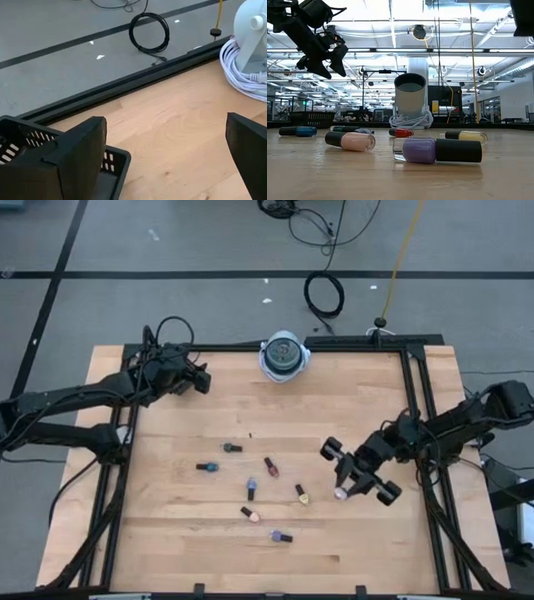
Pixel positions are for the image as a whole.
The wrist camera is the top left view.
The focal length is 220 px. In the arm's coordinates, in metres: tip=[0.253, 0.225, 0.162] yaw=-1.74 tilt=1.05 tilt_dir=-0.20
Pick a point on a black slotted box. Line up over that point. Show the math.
Black slotted box: pixel (4, 144)
Spot straight below the gripper: (148, 197)
Offset right in the picture ≈ -0.170 m
Offset up in the picture ≈ 0.051 m
Picture right, in the arm's axes = (cos(yaw), sin(yaw)) = (cos(-1.74), sin(-1.74)) = (-0.168, -0.986)
Picture up, in the arm's axes = (-sin(yaw), cos(yaw)) = (0.986, -0.168)
Move = offset right × picture right + offset up × picture up = -0.170 × (-0.168, -0.986) + 0.051 × (0.986, -0.168) = (0.079, 0.159) m
Target = tip + move = (0.253, 0.225) + (0.079, 0.159) = (0.332, 0.384) m
Distance to move = √(0.079² + 0.159²) = 0.178 m
Already lined up (within 0.02 m)? 0.178 ≥ 0.02, so no
